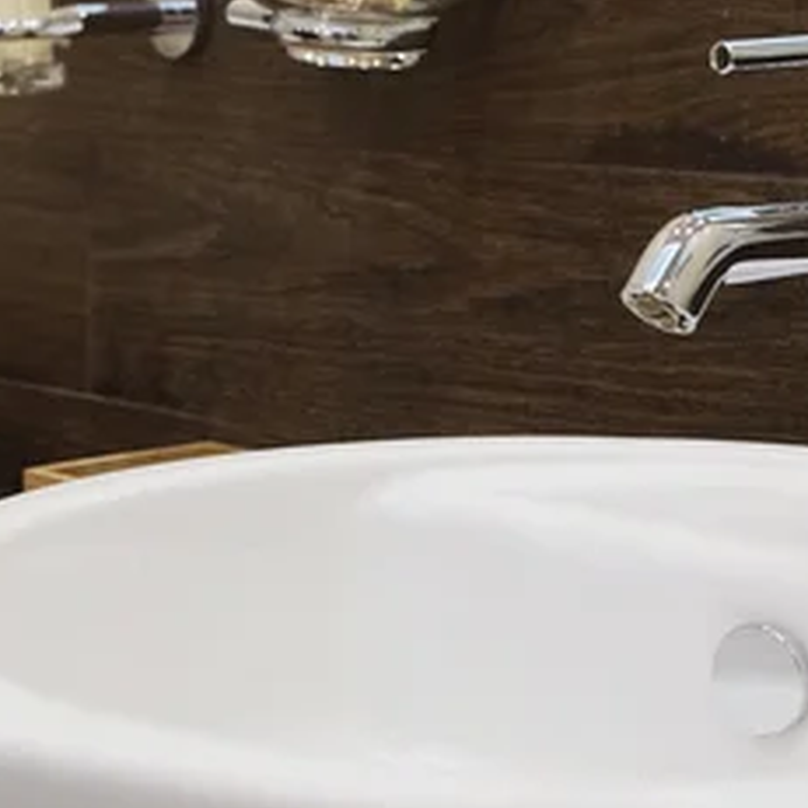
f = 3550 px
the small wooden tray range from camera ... 1.84 meters
